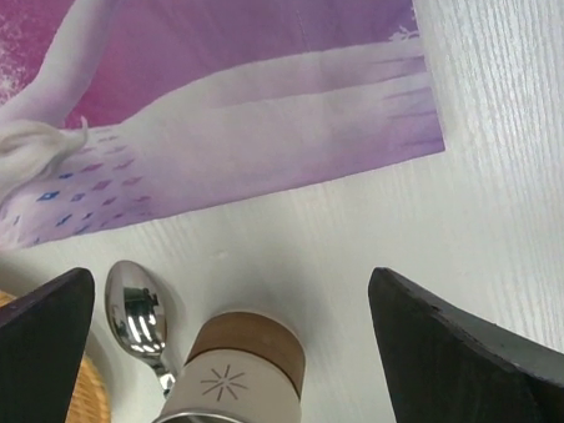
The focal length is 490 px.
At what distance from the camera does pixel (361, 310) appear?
Close to 28 cm.
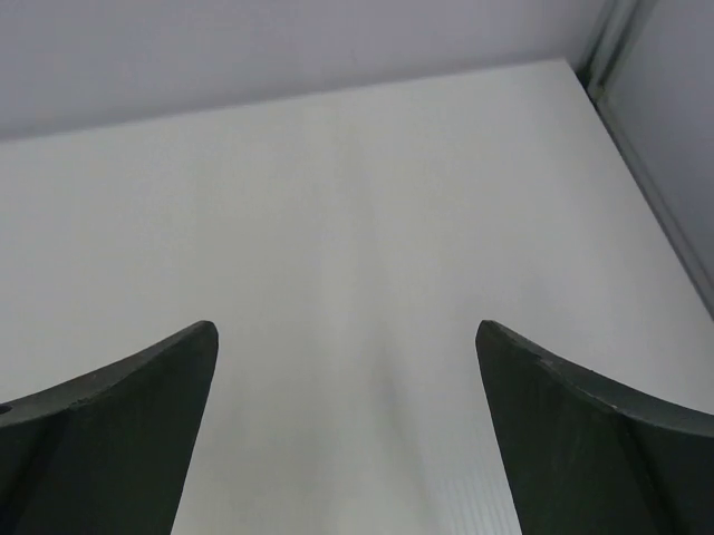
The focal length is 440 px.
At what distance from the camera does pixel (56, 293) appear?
Close to 35 cm.
